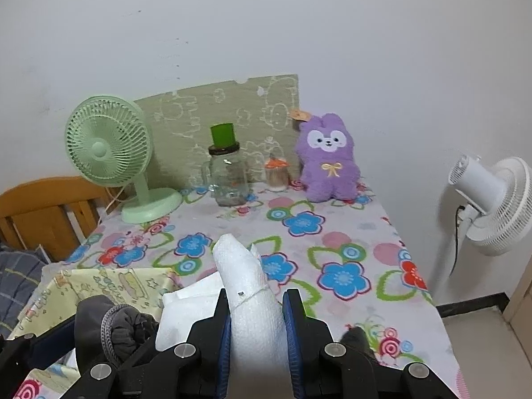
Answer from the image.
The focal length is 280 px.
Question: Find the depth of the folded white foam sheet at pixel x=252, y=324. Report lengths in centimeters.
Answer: 9.5 centimeters

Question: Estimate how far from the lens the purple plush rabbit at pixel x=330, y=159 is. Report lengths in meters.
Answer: 0.587 meters

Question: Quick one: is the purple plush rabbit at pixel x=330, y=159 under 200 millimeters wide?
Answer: yes

